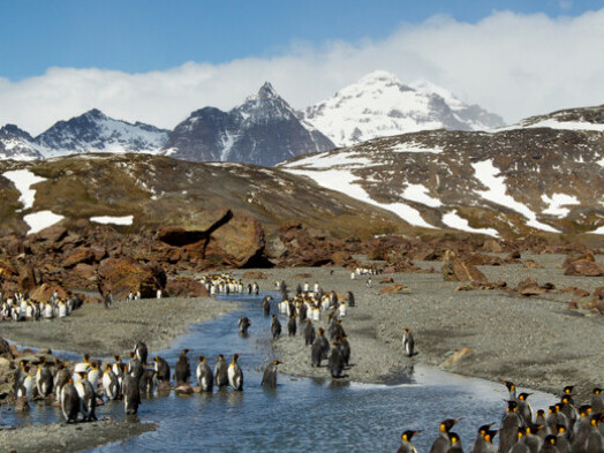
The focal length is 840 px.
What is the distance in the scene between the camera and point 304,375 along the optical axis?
83.1ft

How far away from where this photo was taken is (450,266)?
176 ft

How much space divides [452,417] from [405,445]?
22.1 ft

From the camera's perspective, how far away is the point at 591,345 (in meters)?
26.2

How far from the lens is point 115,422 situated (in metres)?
19.0

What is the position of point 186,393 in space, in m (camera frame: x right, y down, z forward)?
(-3.17, 4.59, 22.85)

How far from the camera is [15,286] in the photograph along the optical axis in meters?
46.4

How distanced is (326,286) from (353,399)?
31.1 metres

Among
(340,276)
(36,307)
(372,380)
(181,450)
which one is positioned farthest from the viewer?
(340,276)

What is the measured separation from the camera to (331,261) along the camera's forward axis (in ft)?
233

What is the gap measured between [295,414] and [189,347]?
38.9 feet

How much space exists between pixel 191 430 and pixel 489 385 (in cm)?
888

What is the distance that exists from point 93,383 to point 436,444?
440 inches

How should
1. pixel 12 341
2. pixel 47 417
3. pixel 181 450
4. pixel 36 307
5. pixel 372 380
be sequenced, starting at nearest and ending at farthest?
pixel 181 450
pixel 47 417
pixel 372 380
pixel 12 341
pixel 36 307

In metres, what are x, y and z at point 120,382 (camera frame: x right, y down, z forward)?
(-4.73, 4.06, 21.79)

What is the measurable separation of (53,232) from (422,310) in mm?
43642

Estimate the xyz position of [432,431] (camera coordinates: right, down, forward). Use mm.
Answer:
(2756, 4322, 17374)

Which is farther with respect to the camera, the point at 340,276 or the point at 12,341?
the point at 340,276

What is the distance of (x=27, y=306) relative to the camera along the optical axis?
3944 cm

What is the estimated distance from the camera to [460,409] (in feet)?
64.5

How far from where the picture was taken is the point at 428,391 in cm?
2216

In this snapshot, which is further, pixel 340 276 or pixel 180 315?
pixel 340 276

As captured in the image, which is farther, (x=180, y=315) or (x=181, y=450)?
(x=180, y=315)
